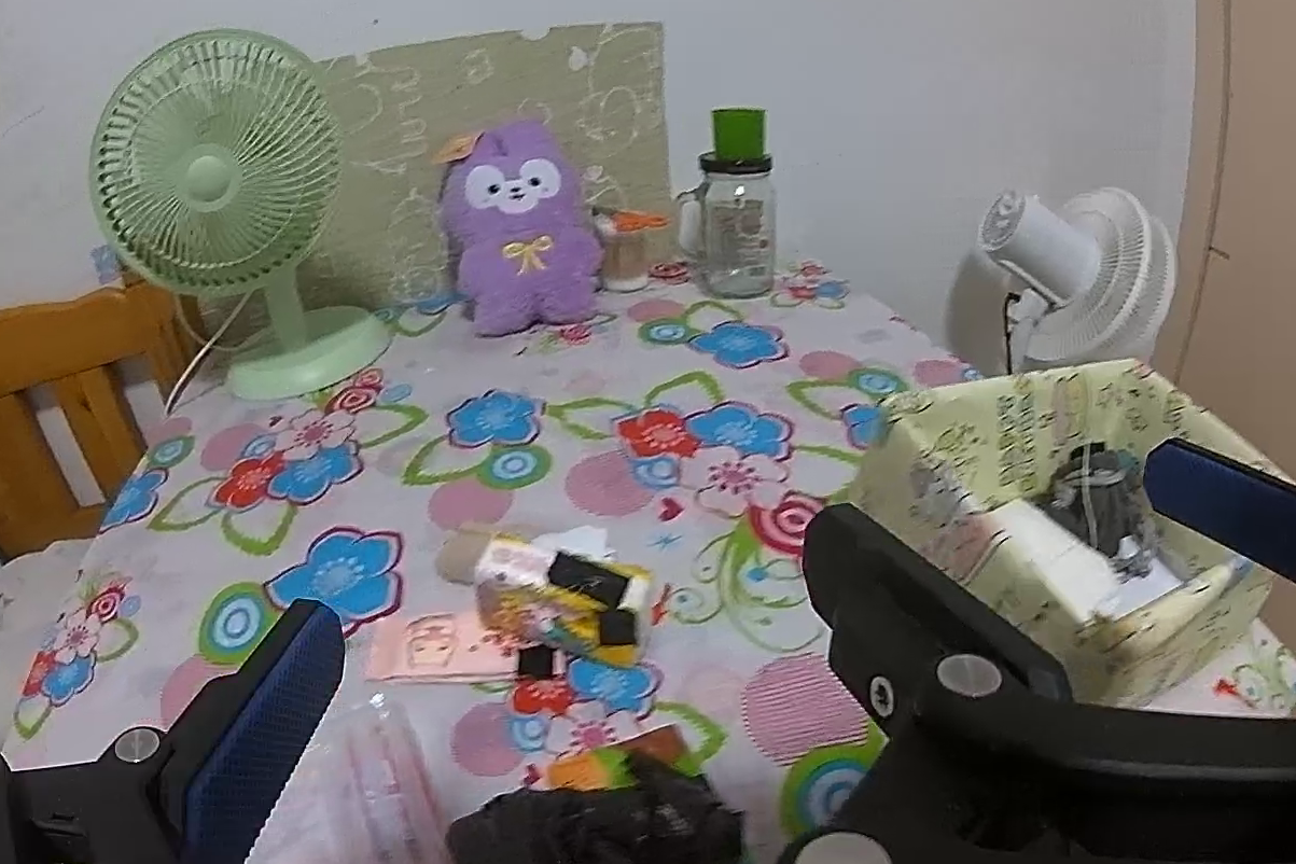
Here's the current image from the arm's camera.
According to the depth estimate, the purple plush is 23.1 inches from the camera.
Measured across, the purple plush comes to 5.1 inches.
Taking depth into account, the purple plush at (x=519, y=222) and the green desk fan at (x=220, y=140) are 11.1 inches apart.
